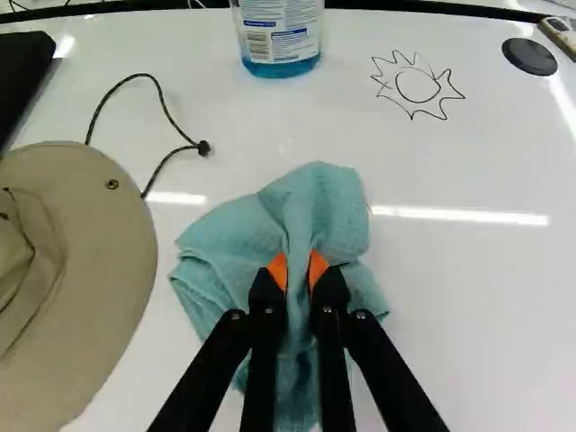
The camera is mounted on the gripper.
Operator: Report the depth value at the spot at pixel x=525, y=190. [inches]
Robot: 9.6
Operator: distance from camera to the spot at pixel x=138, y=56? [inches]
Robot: 12.7
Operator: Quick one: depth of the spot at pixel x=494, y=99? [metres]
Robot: 0.290
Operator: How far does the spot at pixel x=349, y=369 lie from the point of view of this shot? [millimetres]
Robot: 182
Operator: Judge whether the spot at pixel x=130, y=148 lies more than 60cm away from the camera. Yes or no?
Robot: no
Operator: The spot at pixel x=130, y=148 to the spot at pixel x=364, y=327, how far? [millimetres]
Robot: 323
